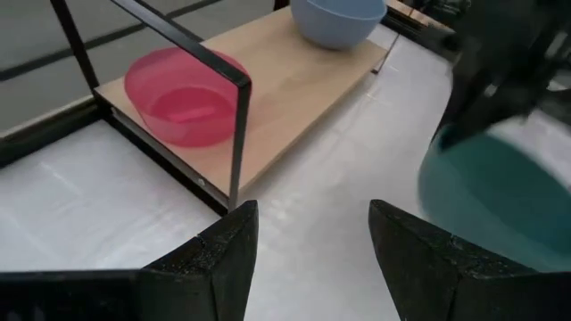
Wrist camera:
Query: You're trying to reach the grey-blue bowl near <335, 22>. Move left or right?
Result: right
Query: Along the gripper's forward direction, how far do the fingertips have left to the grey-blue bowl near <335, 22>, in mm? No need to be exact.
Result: 342 mm
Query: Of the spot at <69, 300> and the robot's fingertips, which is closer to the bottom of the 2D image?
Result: the spot at <69, 300>
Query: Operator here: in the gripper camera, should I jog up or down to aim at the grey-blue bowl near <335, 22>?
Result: up
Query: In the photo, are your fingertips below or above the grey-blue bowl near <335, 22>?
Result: below
